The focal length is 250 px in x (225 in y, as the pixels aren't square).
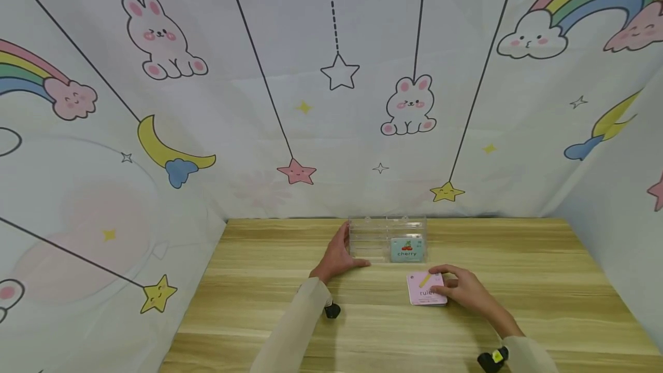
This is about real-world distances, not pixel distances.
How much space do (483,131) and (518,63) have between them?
0.149 meters

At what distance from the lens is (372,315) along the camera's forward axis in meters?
0.577

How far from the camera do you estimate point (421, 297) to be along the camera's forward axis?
0.586 meters

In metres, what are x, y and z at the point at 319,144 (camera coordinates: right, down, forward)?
(-0.038, -0.109, 0.596)

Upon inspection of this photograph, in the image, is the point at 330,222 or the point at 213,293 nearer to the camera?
the point at 213,293

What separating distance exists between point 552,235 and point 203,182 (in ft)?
3.153

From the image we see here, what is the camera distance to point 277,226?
2.573 ft

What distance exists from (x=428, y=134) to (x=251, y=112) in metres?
0.387

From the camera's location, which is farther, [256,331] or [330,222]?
[330,222]

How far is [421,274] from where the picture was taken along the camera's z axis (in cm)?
63.2

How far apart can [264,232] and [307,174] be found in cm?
25.8

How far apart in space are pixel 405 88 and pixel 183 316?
758 mm

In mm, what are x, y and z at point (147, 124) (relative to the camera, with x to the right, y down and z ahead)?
(-406, -147, 547)

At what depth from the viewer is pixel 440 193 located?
2.315ft

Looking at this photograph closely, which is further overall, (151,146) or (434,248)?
(434,248)

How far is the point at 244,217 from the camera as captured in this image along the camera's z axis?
0.812 metres

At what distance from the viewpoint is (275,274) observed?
66.3 centimetres

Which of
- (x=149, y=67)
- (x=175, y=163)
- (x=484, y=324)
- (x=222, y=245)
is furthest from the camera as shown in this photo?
(x=222, y=245)

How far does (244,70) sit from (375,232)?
1.697 ft

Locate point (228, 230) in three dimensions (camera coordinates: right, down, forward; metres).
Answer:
(-0.335, 0.153, 0.788)

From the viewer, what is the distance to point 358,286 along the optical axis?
634 millimetres

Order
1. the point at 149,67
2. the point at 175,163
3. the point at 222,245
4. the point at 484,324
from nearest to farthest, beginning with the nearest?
the point at 149,67 → the point at 484,324 → the point at 175,163 → the point at 222,245

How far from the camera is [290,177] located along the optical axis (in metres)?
0.683
